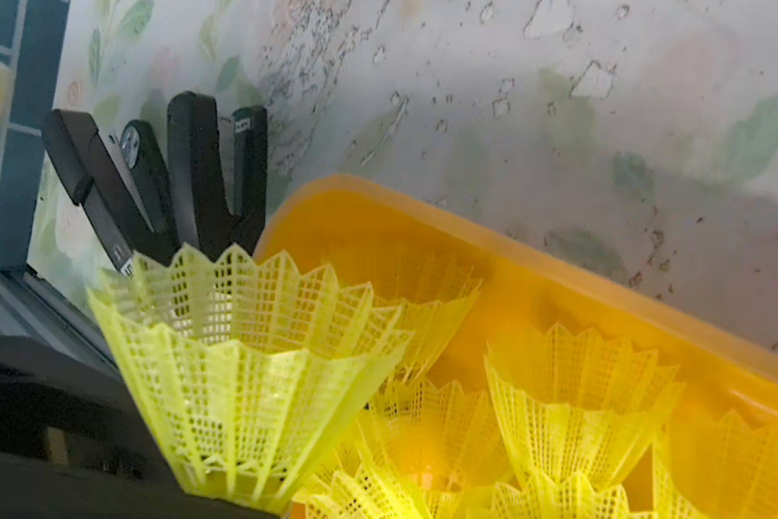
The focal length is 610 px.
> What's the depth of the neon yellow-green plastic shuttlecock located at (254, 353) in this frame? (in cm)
12.5
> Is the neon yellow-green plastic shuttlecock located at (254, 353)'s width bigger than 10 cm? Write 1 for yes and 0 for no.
0
